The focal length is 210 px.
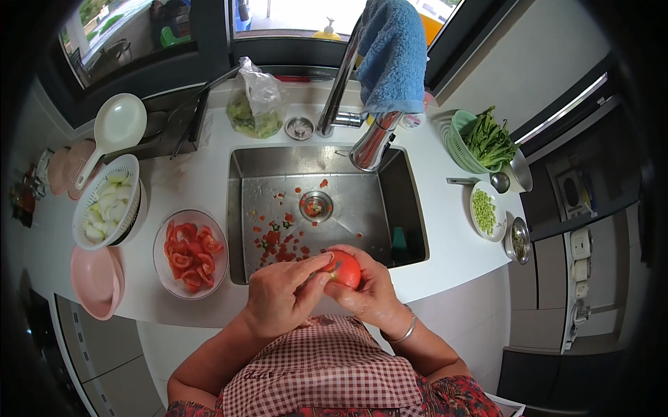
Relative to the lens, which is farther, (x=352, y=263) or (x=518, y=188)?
(x=518, y=188)

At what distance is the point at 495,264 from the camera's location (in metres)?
0.614

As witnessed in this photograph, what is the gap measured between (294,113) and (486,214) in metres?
0.778

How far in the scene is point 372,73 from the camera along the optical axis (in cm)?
22.2

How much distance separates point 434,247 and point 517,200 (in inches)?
27.18

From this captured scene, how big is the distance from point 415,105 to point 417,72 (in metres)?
0.037

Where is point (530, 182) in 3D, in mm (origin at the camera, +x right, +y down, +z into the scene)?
(980, -149, 700)

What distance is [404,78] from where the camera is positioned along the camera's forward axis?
0.581 ft

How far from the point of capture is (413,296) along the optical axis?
526 mm

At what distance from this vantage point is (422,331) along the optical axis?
28.5cm

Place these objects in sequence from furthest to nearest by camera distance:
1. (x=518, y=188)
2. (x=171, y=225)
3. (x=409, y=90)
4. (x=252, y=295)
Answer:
(x=518, y=188), (x=171, y=225), (x=252, y=295), (x=409, y=90)

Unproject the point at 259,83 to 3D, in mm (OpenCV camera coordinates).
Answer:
(-145, -262, 358)

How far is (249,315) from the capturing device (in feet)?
0.850

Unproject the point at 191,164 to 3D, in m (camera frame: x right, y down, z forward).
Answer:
(-0.402, -0.139, 0.509)

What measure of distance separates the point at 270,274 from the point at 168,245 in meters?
0.365

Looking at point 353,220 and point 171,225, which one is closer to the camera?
point 171,225

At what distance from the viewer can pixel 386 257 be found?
806mm

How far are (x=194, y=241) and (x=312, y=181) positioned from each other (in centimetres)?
51.0

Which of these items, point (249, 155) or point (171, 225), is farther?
point (249, 155)

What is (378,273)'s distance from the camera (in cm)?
28.4

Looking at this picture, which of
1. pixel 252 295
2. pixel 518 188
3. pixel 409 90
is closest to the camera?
pixel 409 90

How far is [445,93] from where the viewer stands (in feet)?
2.044

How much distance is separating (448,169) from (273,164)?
66.7 centimetres
